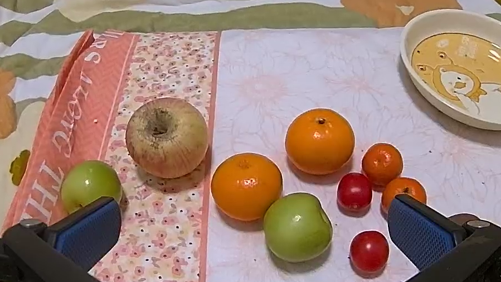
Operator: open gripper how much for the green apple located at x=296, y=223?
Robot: about 4.9 cm
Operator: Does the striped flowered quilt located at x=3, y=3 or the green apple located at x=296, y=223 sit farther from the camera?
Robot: the striped flowered quilt
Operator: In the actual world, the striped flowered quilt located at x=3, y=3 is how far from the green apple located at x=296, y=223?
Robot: about 98.8 cm
